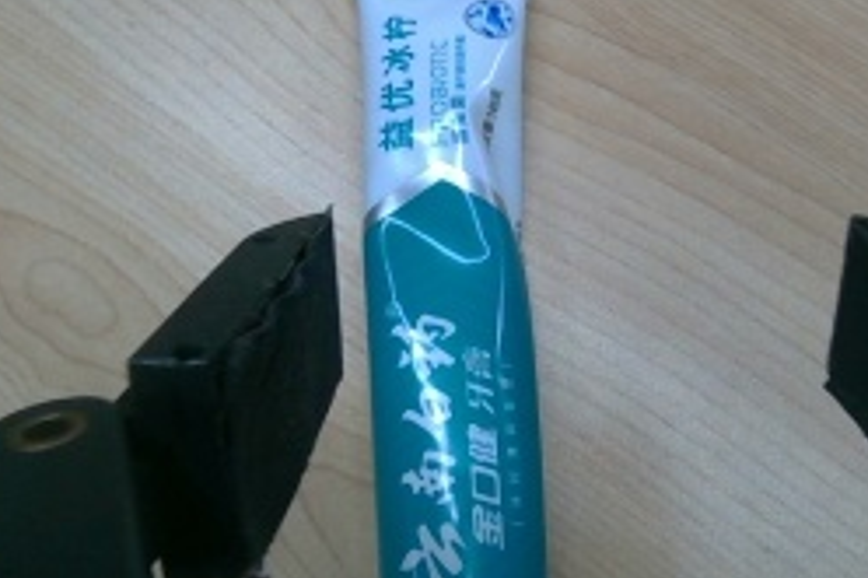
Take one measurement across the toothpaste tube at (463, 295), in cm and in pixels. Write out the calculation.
Physical size ≈ 3.3 cm
Endpoints: (367, 298), (525, 294)
Apparent size = √((525 − 367)² + (298 − 294)²) = 158 px
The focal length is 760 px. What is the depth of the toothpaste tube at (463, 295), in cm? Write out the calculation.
Depth = focal length × physical size / apparent size = 760 × 3.3 / 158 = 15.9 cm
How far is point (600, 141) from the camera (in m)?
0.193
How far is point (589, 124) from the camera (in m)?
0.194
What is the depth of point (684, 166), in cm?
19.1
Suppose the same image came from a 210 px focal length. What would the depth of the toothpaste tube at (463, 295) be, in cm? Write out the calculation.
Depth = focal length × physical size / apparent size = 210 × 3.3 / 158 = 4.4 cm
